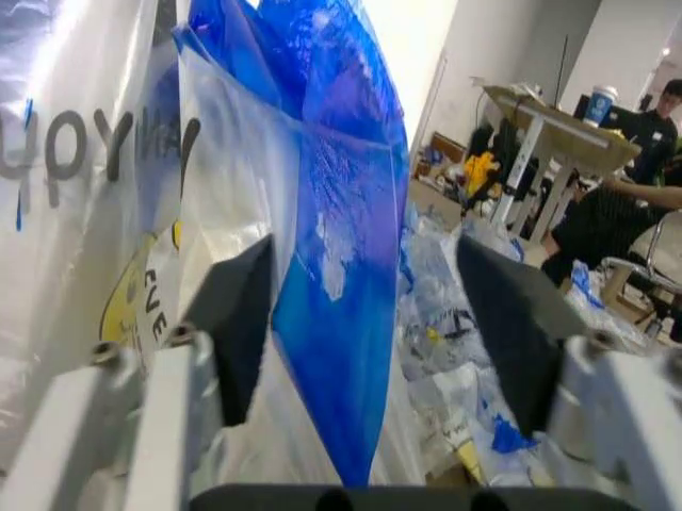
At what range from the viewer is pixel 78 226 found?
0.21m

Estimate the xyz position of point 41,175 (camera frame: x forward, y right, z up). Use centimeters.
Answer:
(19.1, -16.6, 3.4)

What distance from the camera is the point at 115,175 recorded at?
22.9cm

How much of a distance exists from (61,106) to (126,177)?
5.0 centimetres

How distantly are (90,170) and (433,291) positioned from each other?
86.2cm

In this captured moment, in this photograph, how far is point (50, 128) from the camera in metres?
0.19

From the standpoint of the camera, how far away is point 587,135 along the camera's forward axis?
4.973 feet

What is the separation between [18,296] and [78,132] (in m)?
0.08

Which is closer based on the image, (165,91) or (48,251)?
(48,251)

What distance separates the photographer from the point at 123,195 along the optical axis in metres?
0.24

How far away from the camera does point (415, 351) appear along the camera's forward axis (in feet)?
2.81

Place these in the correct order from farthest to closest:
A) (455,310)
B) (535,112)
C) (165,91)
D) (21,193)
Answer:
1. (535,112)
2. (455,310)
3. (165,91)
4. (21,193)

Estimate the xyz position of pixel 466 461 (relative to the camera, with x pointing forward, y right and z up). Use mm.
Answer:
(693, 256, -308)

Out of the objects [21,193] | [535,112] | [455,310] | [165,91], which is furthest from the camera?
[535,112]

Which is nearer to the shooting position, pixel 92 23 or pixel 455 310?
pixel 92 23

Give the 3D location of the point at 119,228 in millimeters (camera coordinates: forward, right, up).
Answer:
(238, -152, 15)

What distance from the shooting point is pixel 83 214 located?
210 millimetres

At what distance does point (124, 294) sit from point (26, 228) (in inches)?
2.73

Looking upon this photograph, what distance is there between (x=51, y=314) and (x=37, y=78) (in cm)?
10.0

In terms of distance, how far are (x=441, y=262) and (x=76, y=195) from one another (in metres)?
0.91

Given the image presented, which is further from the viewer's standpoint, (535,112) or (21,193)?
(535,112)

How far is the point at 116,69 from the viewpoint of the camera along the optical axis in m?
0.22

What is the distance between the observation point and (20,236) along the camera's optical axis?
0.19m
